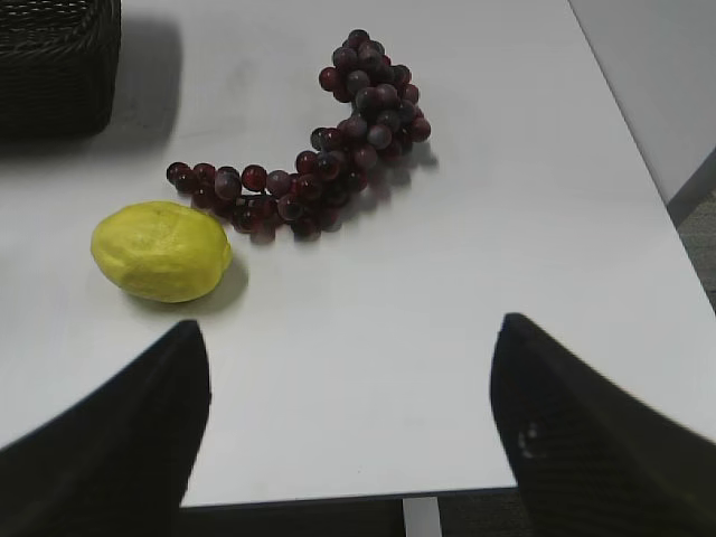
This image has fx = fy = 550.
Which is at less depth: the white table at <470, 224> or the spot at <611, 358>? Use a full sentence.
Of the spot at <611, 358> and the white table at <470, 224>, the one nearer the lens is the spot at <611, 358>.
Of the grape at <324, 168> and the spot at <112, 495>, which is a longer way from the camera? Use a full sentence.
Of the grape at <324, 168> and the spot at <112, 495>, the one sitting further away is the grape at <324, 168>.
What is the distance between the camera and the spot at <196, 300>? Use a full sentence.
Looking through the camera, the spot at <196, 300> is about 365mm away.
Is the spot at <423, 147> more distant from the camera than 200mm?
Yes.
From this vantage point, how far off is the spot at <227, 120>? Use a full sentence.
The camera is separated from the spot at <227, 120> by 475mm.
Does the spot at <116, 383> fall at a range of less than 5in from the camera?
Yes.
